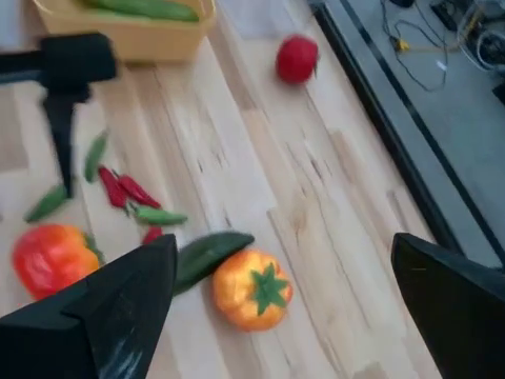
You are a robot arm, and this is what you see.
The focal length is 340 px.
Question: Should someone push the green cucumber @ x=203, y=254 leftward, as the camera sees it, to bring it within the gripper's reach? Format: JSON
Answer: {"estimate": "no"}

Question: If the image were rotated 180 degrees in its own plane, which side of the red tomato @ x=299, y=52 would the green cucumber be on, right or left? Format: JSON
Answer: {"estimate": "right"}

Question: With only the camera's flash as light, would the red tomato @ x=299, y=52 receive less flash light than the orange pepper @ x=253, y=288? Format: JSON
Answer: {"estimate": "yes"}

Question: If a fog effect that thickens with distance were added to this image, which of the red tomato @ x=299, y=52 or the orange pepper @ x=253, y=288 would look more washed out? Format: JSON
Answer: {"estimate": "the red tomato"}

